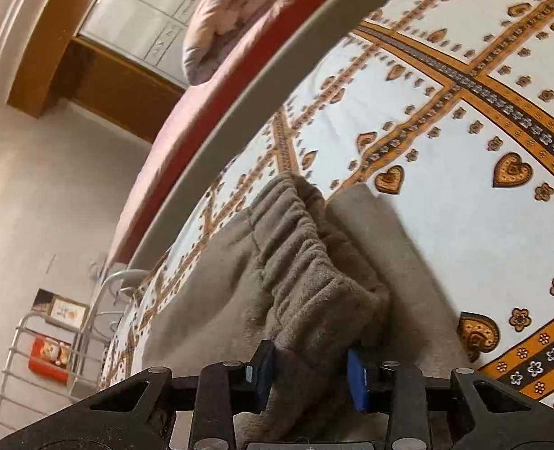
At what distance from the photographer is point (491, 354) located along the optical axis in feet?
0.42

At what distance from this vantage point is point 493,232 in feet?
0.52

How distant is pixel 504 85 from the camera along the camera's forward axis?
0.622 ft

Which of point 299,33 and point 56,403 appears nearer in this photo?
point 299,33

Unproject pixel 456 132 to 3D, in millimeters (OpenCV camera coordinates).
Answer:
(126, -71, 211)

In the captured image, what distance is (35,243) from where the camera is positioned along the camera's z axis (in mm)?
2514

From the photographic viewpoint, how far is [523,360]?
11.3 cm

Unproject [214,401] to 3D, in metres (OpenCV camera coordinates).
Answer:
(-0.016, 0.042, 0.072)

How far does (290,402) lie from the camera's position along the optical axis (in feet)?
0.43

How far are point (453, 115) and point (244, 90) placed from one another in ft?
3.14

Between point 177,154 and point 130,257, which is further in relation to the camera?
point 130,257

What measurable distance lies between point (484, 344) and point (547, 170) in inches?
4.08

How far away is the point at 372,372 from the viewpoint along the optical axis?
3.61 inches

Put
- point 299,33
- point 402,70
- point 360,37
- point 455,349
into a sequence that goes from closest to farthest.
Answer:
point 455,349 < point 402,70 < point 360,37 < point 299,33

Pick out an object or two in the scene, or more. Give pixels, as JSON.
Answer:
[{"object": "white wire rack", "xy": [40, 362]}, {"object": "pants", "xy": [230, 299]}]

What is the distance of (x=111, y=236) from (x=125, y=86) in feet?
6.19

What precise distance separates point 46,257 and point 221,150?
2338 mm

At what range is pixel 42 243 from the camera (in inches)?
100.31
